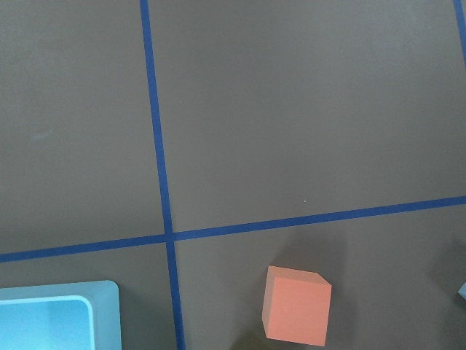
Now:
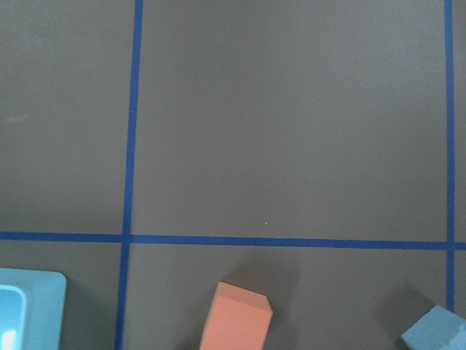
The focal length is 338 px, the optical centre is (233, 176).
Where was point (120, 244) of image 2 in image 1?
[164, 244]
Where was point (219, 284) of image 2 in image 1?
[269, 267]
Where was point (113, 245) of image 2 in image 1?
[158, 245]
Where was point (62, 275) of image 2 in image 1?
[113, 282]
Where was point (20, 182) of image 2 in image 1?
[55, 198]
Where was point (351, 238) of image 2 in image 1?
[391, 203]
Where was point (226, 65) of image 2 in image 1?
[241, 51]
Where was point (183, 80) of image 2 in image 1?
[200, 72]
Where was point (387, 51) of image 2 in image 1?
[397, 13]
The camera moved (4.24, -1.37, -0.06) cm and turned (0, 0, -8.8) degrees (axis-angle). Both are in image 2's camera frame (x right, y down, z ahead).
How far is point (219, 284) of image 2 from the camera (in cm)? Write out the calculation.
Same point in image 1: (269, 267)
Lens distortion: small
Without the rotation = (269, 267) rotated by (0, 0, 8.8) degrees = (255, 271)
Shift in x = 255 - 219 = 36 px
Pixels from centre = 255 - 233 = 22 px
Depth = (focal length × move right - pixels from centre × move ahead) / shift = (338 × 4.24 - 22 × (-0.06)) / 36 = (1433.12 - (-1.32)) / 36 = 1434.44 / 36 = 39.8 cm
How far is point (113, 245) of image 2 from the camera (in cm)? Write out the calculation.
Same point in image 1: (158, 245)
Lens distortion: small
Without the rotation = (158, 245) rotated by (0, 0, 8.8) degrees = (148, 233)
Shift in x = 148 - 113 = 35 px
Pixels from centre = 148 - 233 = -85 px
Depth = (focal length × move right - pixels from centre × move ahead) / shift = (338 × 4.24 - (-85) × (-0.06)) / 35 = (1433.12 - 5.1) / 35 = 1428.02 / 35 = 40.8 cm
